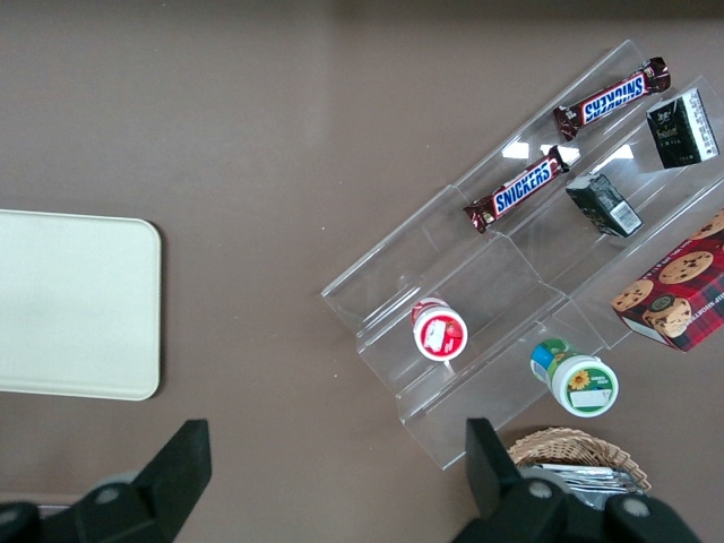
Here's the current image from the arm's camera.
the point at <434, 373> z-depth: 22.2 in.
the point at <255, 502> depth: 26.0 in.
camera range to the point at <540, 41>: 22.3 in.
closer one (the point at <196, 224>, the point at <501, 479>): The point at <501, 479>.
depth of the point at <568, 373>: 14.7 in.
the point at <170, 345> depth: 24.9 in.
